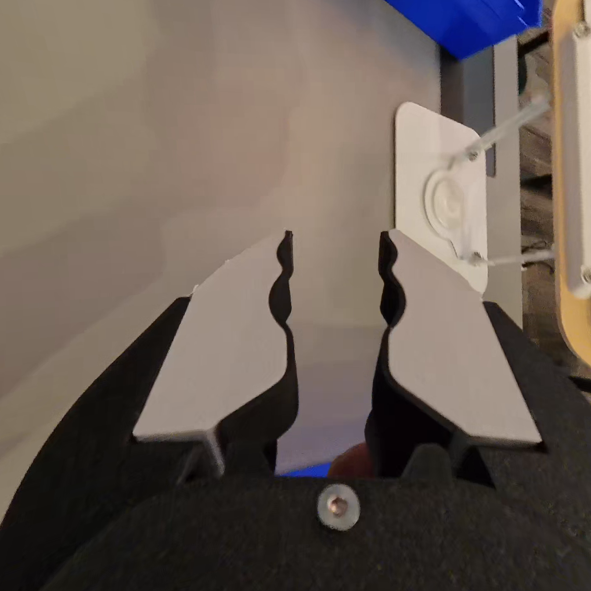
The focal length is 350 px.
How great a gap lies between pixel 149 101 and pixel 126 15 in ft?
0.206

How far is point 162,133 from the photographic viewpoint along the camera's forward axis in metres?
0.272

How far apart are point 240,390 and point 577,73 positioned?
1.100 ft

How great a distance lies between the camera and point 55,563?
0.178 ft

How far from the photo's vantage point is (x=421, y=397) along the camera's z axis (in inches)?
2.66

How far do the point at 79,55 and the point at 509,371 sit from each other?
31.7 centimetres

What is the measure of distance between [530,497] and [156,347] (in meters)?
0.075

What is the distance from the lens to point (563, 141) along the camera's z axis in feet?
0.828

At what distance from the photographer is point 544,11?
183.9cm

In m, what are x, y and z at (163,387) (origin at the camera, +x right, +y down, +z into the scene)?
(-0.025, 0.017, 0.075)

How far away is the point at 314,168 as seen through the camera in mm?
331

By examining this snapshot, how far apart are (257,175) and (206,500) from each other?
0.287 meters

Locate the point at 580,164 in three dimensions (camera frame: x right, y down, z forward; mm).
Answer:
(215, -98, 233)

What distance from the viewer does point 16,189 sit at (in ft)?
0.779

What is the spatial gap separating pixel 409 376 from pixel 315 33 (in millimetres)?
379

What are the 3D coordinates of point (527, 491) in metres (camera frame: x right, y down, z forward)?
(0.037, 0.030, 0.054)

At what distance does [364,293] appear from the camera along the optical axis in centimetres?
36.1

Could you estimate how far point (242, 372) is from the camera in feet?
0.249
